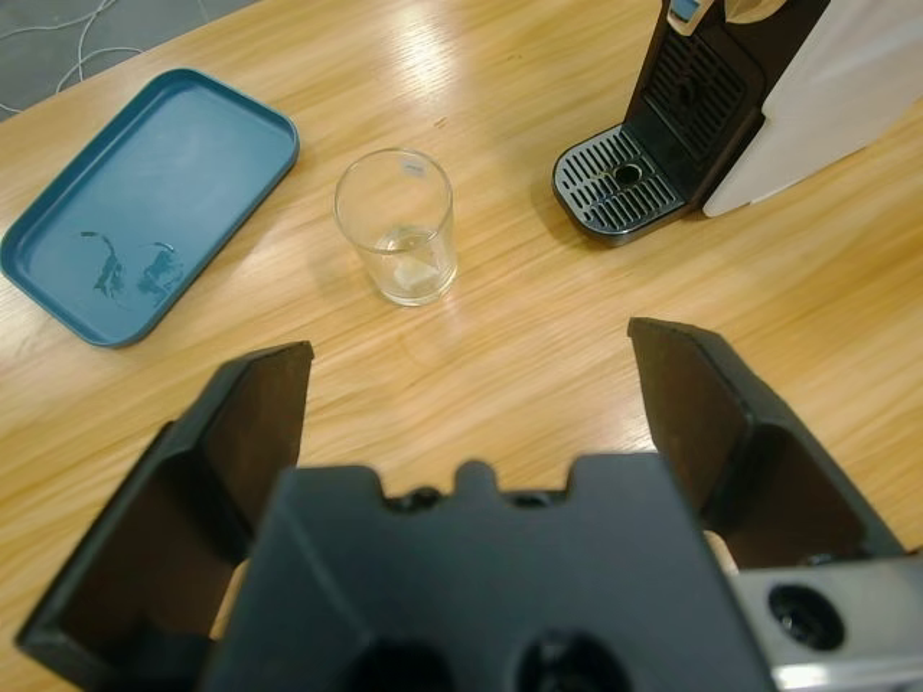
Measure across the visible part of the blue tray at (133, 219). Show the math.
Physical size ~ 24.2 cm
Opposite edges: (51, 313), (239, 94)
Size in the image = sqrt((239 - 51)**2 + (313 - 94)**2) = 289 px
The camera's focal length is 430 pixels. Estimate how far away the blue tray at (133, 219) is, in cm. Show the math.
Depth = focal length * physical size / size in the image = 430 * 24.2 / 289 = 36.0 cm
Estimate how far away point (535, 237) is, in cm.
33.8
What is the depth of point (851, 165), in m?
0.341
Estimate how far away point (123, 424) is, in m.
0.312
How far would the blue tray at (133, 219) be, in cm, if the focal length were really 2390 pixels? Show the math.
Depth = focal length * physical size / size in the image = 2390 * 24.2 / 289 = 200.1 cm
